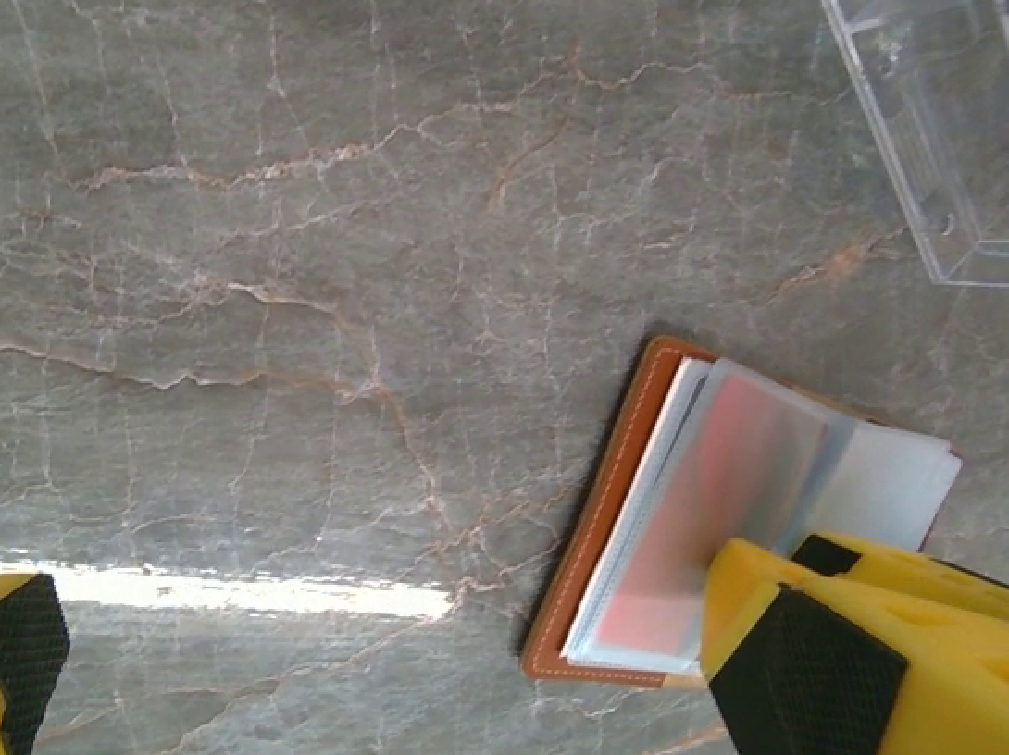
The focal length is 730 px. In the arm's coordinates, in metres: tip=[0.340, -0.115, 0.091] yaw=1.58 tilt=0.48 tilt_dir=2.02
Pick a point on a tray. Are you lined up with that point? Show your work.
Tray: pixel (935, 117)
Where the gripper would land: (269, 415)
Gap right in the image ≈ 0.210 m
Gap up in the image ≈ 0.064 m
Image right, in the arm's axes = (cos(yaw), sin(yaw)) = (cos(1.58), sin(1.58)) = (-0.009, 1.000)
Image up, in the arm's axes = (-sin(yaw), cos(yaw)) = (-1.000, -0.009)
Move = gap right × image right + gap up × image up = 0.210 × (-0.009, 1.000) + 0.064 × (-1.000, -0.009) = (-0.066, 0.209) m
New position = tip + move = (0.340, -0.115) + (-0.066, 0.209) = (0.274, 0.094) m
Length of the move = √((-0.066)² + 0.209²) = 0.219 m
Lined up (within 0.02 m)? 0.219 ≥ 0.02, so no
